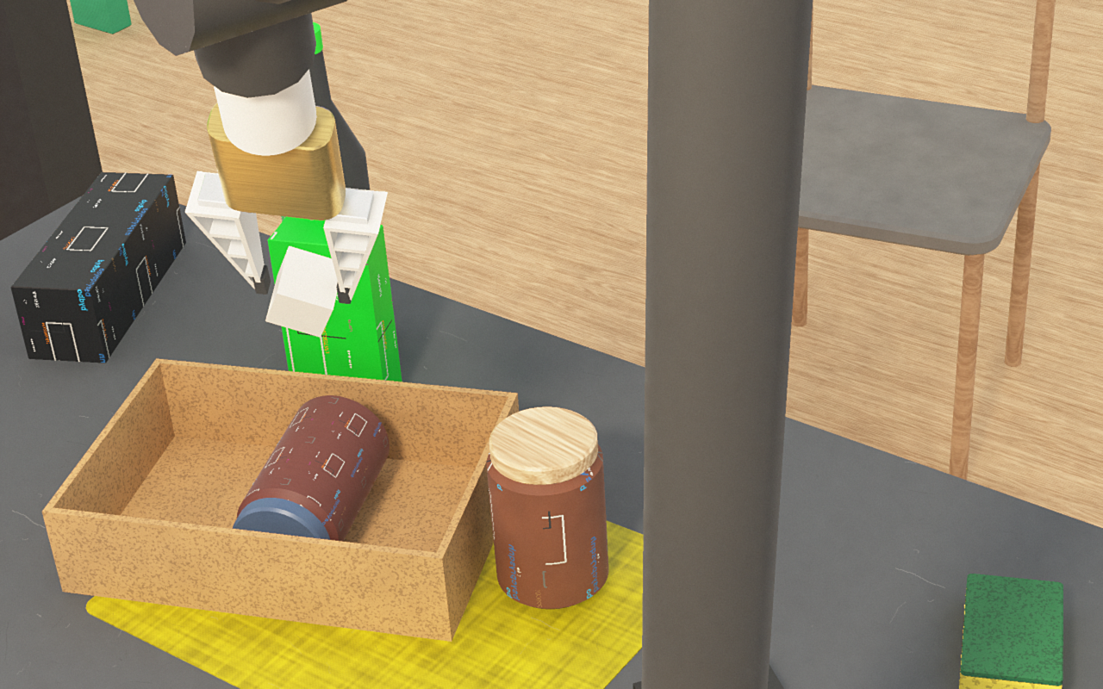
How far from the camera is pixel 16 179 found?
124.14 inches

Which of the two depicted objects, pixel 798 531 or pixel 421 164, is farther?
pixel 421 164

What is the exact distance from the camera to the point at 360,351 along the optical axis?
1524 millimetres

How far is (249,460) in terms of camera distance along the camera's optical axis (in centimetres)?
151.6

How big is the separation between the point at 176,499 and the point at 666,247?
85.2 centimetres

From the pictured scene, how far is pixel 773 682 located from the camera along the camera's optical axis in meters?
1.266

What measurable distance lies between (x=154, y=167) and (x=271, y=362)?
8.137 ft

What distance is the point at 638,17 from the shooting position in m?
4.531

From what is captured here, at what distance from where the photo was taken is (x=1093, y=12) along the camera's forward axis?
173.51 inches

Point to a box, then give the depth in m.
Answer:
(99, 268), 1.645 m

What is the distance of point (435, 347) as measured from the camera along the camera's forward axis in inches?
64.85

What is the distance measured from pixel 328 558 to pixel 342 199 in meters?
0.377

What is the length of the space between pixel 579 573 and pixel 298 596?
7.86 inches

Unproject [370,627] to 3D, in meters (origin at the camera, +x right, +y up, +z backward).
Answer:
(-0.128, -0.200, -1.339)

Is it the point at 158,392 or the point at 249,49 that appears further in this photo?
the point at 158,392

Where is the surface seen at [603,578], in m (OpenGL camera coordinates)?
(0.037, -0.168, -1.356)

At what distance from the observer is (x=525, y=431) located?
4.313 feet

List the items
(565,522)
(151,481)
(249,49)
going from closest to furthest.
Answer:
(249,49)
(565,522)
(151,481)
